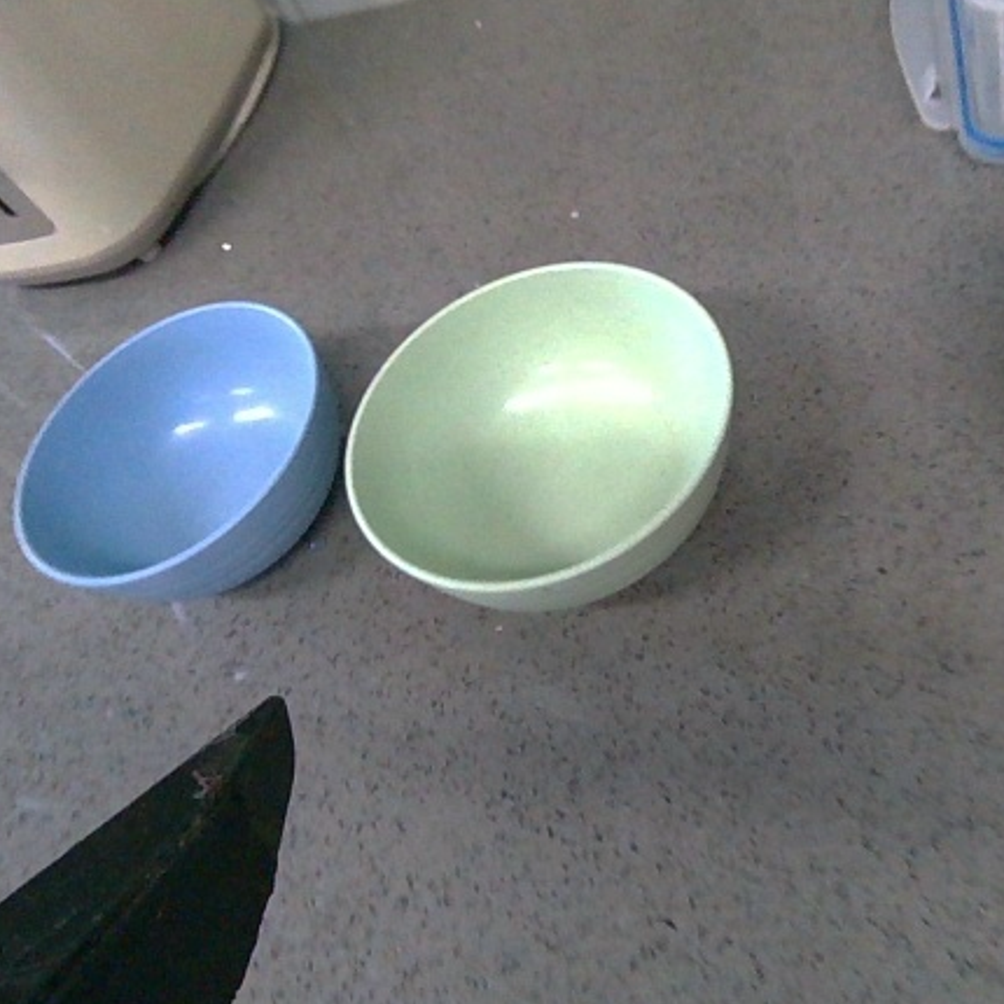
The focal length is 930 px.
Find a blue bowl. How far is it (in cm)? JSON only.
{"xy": [178, 449], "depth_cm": 40.3}
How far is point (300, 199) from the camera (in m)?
0.52
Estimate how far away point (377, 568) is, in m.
0.36
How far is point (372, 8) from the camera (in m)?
0.61
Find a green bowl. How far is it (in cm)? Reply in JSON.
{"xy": [540, 435], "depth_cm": 35.4}
